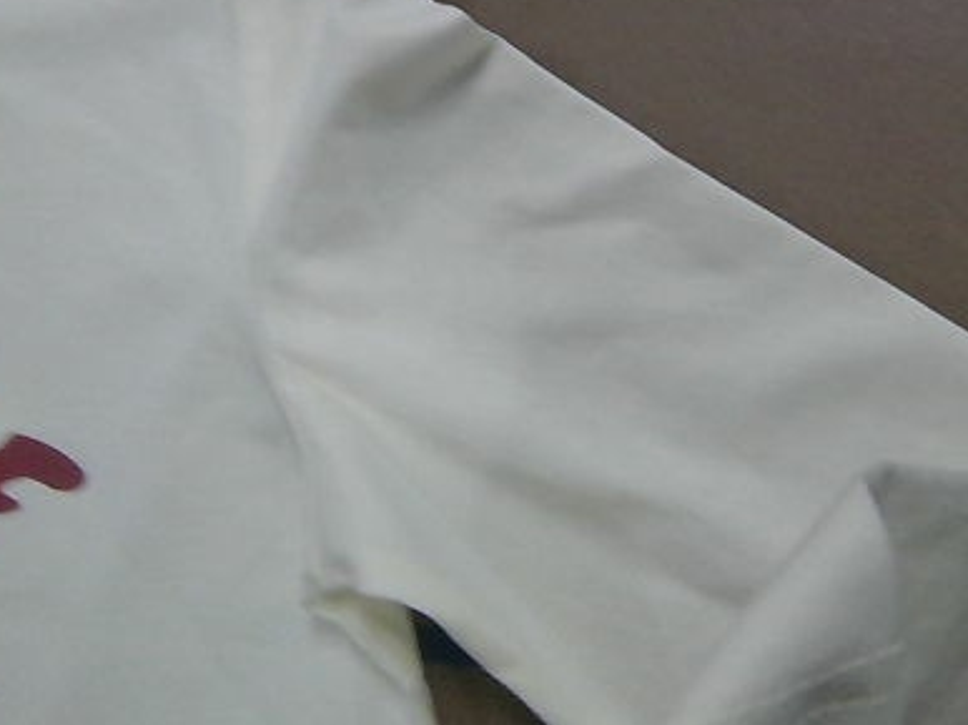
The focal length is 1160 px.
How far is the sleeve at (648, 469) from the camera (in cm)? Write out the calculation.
Physical span ~ 13.9 cm
Edge pixels: (498, 675), (814, 244)
Apparent span = sqrt((814 - 498)**2 + (675 - 244)**2) = 534 px
Distance = focal length * physical span / apparent span = 1160 * 13.9 / 534 = 30.2 cm
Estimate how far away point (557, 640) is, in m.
0.30
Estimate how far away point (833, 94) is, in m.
0.32
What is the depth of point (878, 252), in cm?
30.8
